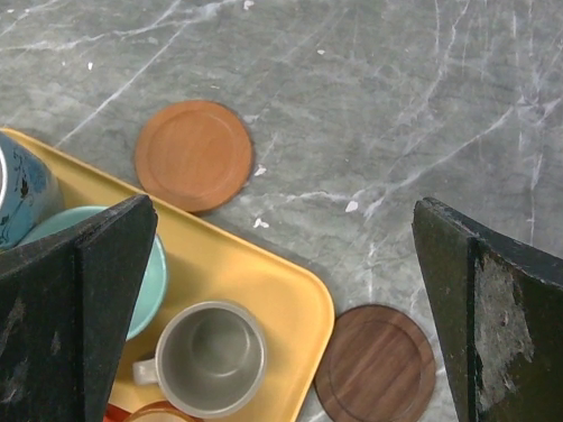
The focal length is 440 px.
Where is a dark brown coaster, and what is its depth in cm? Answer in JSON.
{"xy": [376, 365], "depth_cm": 32.0}
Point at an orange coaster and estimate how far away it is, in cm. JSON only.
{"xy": [194, 154], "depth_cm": 34.4}
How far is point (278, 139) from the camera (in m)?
0.36
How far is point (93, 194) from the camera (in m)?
0.33
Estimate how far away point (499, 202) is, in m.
0.36
